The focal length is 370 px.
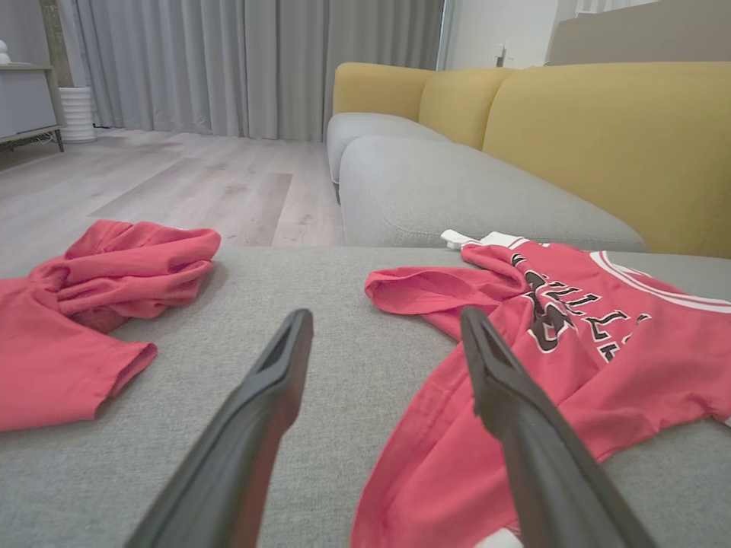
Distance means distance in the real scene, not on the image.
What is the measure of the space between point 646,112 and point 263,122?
129.81 inches

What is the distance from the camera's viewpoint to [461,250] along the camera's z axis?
0.469 metres

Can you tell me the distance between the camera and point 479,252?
1.368ft

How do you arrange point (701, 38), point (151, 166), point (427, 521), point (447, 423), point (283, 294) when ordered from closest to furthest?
point (427, 521) → point (447, 423) → point (283, 294) → point (701, 38) → point (151, 166)

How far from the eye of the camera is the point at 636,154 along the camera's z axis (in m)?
0.809

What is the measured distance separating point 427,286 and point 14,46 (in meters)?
3.500

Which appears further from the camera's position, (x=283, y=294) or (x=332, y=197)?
(x=332, y=197)

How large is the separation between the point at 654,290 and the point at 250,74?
370.1cm

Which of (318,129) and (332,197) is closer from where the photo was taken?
(332,197)

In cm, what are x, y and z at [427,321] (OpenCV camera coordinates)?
(5.0, 3.8, 29.4)

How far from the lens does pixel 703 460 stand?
0.194 metres

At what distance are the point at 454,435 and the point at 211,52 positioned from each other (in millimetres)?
3892

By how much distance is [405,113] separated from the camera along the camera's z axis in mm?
2737

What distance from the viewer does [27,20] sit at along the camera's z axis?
2519 mm

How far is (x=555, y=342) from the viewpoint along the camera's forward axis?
0.257m

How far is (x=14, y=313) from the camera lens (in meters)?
0.236

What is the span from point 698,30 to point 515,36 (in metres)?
1.206

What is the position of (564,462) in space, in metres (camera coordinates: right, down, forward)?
(0.034, 0.032, 0.060)

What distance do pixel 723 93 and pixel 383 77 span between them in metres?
2.332

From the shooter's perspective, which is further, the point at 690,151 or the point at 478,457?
the point at 690,151

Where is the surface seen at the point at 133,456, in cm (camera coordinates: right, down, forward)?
(-11.6, 9.2, 18.5)

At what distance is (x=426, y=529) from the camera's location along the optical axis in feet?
0.495

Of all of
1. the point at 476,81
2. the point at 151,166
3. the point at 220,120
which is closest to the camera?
the point at 476,81
